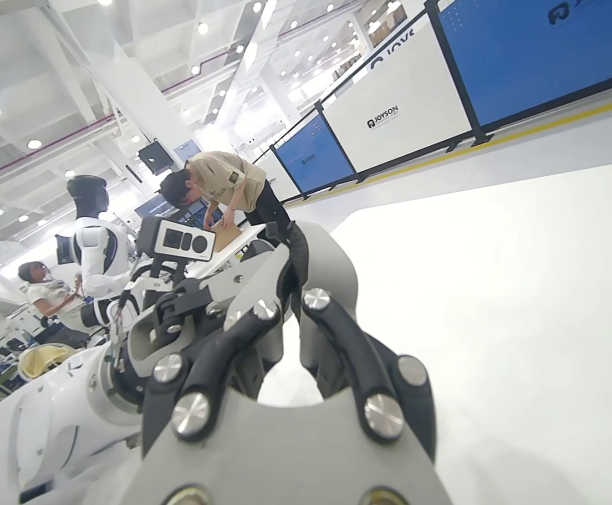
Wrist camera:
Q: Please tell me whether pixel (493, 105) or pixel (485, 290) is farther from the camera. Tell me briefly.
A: Pixel (493, 105), I'd say.
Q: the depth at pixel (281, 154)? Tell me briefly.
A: Somewhere near 12.1 feet.
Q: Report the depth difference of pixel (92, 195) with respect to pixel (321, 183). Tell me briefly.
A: About -7.4 feet.
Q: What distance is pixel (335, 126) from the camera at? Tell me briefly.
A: I'd estimate 9.3 feet.
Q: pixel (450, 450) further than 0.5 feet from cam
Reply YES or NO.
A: YES
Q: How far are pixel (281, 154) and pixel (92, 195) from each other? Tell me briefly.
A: I'd say 9.0 feet.
